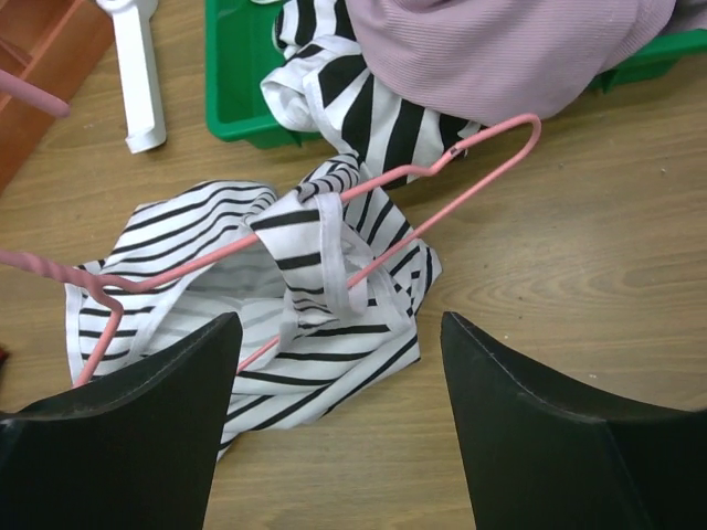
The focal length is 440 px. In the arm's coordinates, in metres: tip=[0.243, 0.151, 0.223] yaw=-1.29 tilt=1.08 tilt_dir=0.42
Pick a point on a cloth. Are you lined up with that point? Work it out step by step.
Cloth: pixel (484, 61)
Where the gripper would land, going straight down: (410, 337)
Offset right in the picture ≈ 0.060 m
Offset up in the picture ≈ 0.147 m
Picture right, in the arm's axes = (cos(yaw), sin(yaw)) = (cos(-1.29), sin(-1.29)) = (0.277, -0.961)
Picture up, in the arm's axes = (-sin(yaw), cos(yaw)) = (0.961, 0.277)
Move = offset right × picture right + offset up × picture up = 0.060 × (0.277, -0.961) + 0.147 × (0.961, 0.277) = (0.158, -0.017) m
New position = tip + move = (0.243, 0.151) + (0.158, -0.017) = (0.401, 0.134) m
Distance to move = √(0.158² + (-0.017)²) = 0.159 m
Lined up (within 0.02 m)? 0.159 ≥ 0.02, so no
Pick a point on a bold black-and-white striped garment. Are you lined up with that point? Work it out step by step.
Bold black-and-white striped garment: pixel (347, 339)
Where the gripper would land, going straight down: (410, 337)
Offset right in the picture ≈ -0.039 m
Offset up in the picture ≈ -0.001 m
Picture right, in the arm's axes = (cos(yaw), sin(yaw)) = (cos(-1.29), sin(-1.29)) = (0.277, -0.961)
Picture up, in the arm's axes = (-sin(yaw), cos(yaw)) = (0.961, 0.277)
Move = offset right × picture right + offset up × picture up = -0.039 × (0.277, -0.961) + (-0.001) × (0.961, 0.277) = (-0.012, 0.037) m
New position = tip + move = (0.243, 0.151) + (-0.012, 0.037) = (0.231, 0.188) m
Distance to move = √((-0.012)² + 0.037²) = 0.039 m
Lined up (within 0.02 m)? 0.039 ≥ 0.02, so no
